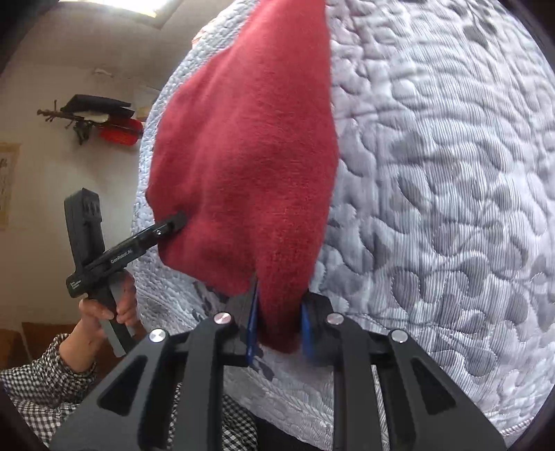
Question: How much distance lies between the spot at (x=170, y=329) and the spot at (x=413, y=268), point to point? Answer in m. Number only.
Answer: 0.423

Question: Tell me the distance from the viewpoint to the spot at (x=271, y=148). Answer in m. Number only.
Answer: 0.103

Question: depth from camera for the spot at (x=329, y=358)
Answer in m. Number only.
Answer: 0.066

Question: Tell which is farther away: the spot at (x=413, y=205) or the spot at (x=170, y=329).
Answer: spot at (x=170, y=329)

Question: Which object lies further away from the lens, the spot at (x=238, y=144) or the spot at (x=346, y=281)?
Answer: spot at (x=346, y=281)

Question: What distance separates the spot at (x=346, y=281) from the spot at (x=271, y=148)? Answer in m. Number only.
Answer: 0.097

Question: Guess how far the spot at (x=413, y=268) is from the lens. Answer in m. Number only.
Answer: 0.106

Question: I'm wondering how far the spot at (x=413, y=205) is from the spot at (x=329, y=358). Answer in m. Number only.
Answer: 0.094

